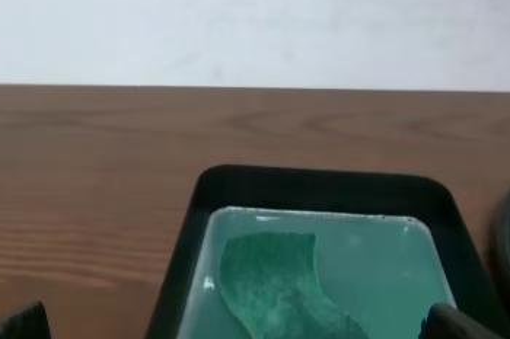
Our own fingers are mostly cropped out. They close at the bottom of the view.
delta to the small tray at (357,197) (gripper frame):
right 3.8 inches, down 4.7 inches, forward 10.0 inches
